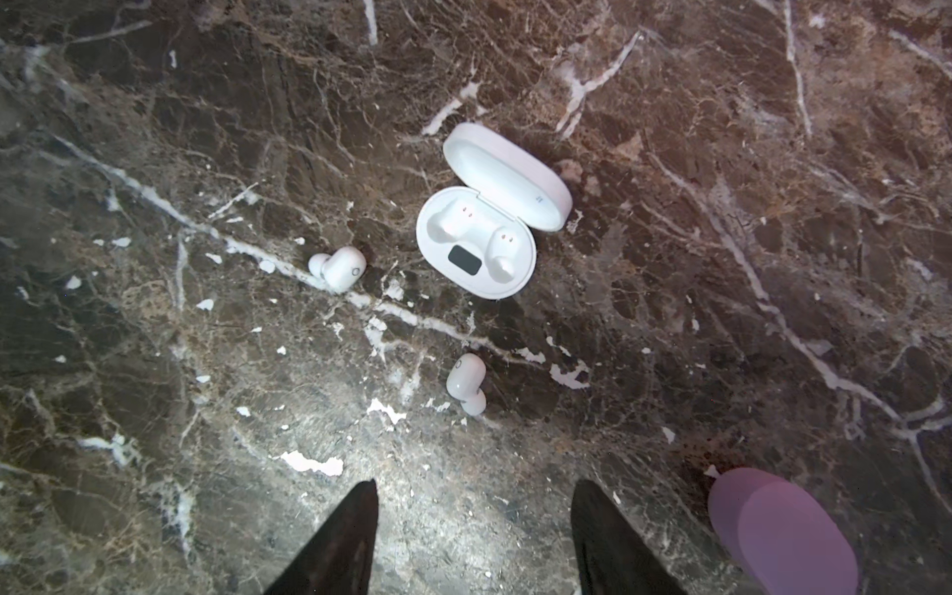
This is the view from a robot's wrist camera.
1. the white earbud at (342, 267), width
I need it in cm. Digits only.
2.0
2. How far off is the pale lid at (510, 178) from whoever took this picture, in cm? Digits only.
13.2
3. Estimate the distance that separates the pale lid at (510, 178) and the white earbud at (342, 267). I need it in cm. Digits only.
8.8
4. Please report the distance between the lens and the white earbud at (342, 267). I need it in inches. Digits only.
6.3
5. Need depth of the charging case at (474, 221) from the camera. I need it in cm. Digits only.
15.8
